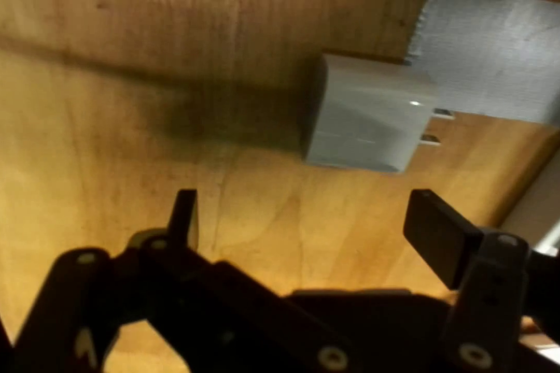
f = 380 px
the table near (x=36, y=171)/the charging adapter near (x=367, y=117) closer to camera: the charging adapter
the charging adapter near (x=367, y=117) aperture needed: 45 mm
